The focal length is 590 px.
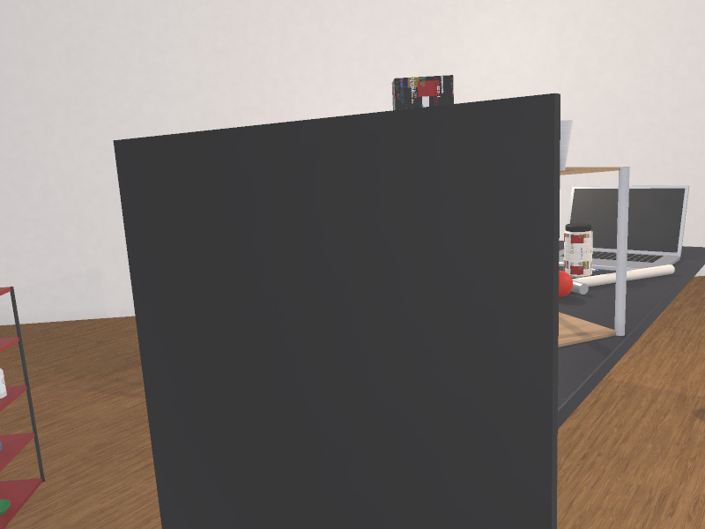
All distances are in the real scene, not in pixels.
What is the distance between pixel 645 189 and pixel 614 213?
11.3cm

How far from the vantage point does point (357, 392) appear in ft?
3.146

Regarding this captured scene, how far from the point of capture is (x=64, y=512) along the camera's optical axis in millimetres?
1850

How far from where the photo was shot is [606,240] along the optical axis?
1.871 metres

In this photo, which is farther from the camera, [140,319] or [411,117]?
[140,319]

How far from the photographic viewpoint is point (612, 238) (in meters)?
1.860

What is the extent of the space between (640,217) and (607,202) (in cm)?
11.2

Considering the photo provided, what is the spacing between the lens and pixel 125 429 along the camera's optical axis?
240.9 cm

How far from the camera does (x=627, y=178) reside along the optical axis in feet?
3.421

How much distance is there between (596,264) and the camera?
5.530 ft

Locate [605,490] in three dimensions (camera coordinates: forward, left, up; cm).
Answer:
(180.8, -77.1, -68.8)

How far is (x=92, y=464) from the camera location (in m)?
2.144

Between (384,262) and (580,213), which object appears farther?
(580,213)

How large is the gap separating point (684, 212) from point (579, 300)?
638 millimetres

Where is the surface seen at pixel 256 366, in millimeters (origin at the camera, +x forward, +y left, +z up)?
(1102, 177, -189)

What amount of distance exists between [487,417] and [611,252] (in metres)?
1.223

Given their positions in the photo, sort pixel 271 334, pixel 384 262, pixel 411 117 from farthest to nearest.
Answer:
pixel 271 334
pixel 384 262
pixel 411 117
